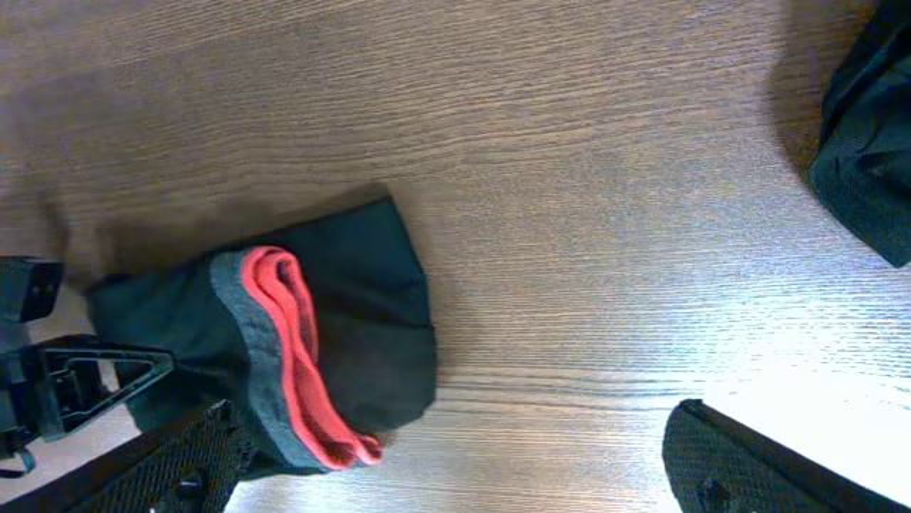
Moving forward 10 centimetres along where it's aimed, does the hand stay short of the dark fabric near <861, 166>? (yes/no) yes
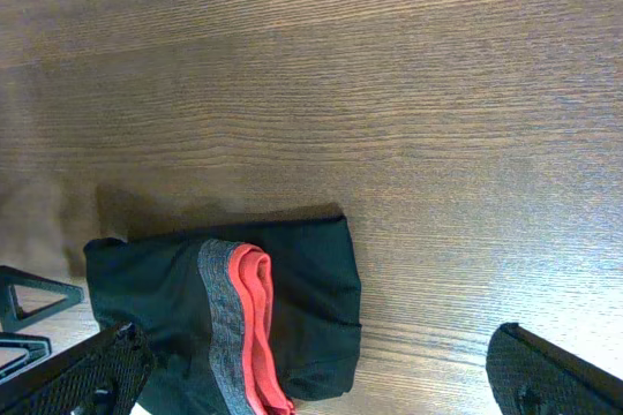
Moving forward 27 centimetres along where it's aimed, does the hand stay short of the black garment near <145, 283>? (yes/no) no
